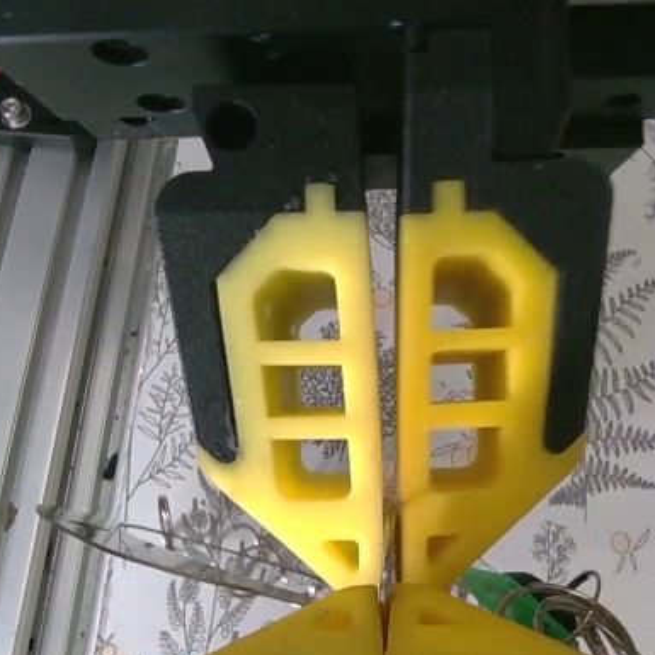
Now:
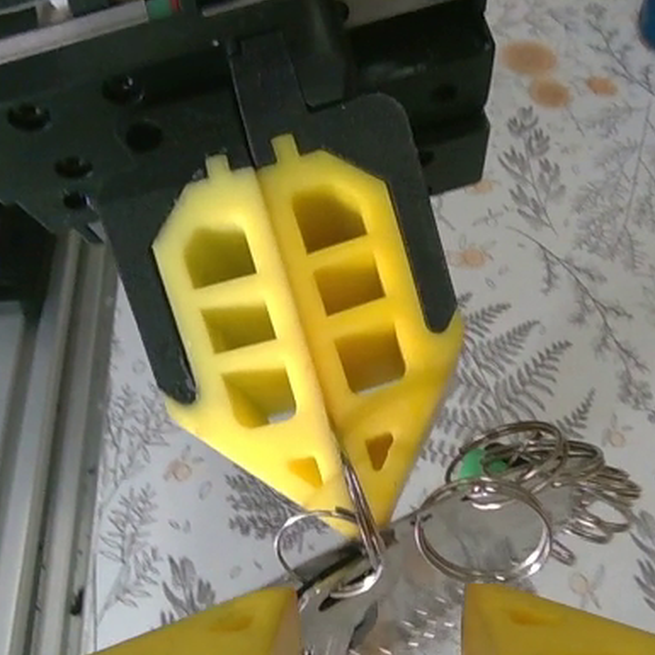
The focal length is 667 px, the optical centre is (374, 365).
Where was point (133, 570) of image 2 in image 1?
[169, 451]
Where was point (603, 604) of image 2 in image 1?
[640, 566]
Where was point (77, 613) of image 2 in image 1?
[109, 478]
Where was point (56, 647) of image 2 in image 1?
[87, 507]
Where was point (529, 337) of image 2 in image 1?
[621, 268]
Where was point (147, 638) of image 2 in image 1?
on the gripper
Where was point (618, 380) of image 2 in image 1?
out of view
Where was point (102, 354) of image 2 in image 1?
hidden
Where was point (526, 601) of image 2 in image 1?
on the gripper
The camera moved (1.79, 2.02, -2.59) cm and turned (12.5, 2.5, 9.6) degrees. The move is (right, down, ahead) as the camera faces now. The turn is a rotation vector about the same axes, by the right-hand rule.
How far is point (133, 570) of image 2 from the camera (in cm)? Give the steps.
In image 1: (169, 451)
Lens distortion: small
Without the rotation = (169, 451) rotated by (-12.5, -2.5, -9.6) degrees = (155, 647)
Disparity in y = 647 - 570 = 77 px
Pixels from centre = 647 - 365 = 282 px
Depth = (focal length * move down - pixels from centre * move ahead) / disparity = (667 * 2.02 - 282 * (-2.59)) / 77 = (1347.34 - (-730.38)) / 77 = 2077.72 / 77 = 27.0 cm
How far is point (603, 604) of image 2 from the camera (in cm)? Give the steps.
In image 1: (640, 566)
Lens distortion: small
Without the rotation = (640, 566) rotated by (-12.5, -2.5, -9.6) degrees = (673, 682)
Disparity in y = 682 - 604 = 78 px
Pixels from centre = 682 - 365 = 317 px
Depth = (focal length * move down - pixels from centre * move ahead) / disparity = (667 * 2.02 - 317 * (-2.59)) / 78 = (1347.34 - (-821.03)) / 78 = 2168.37 / 78 = 27.8 cm
